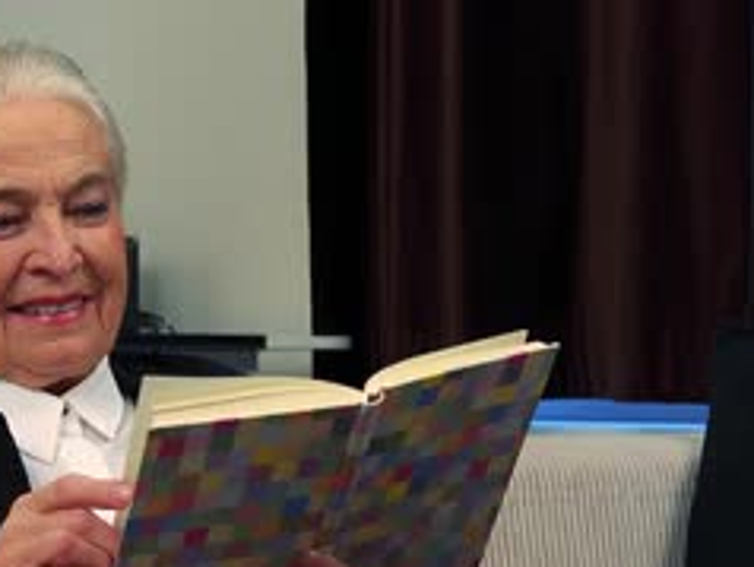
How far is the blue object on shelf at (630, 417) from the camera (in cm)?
355.5
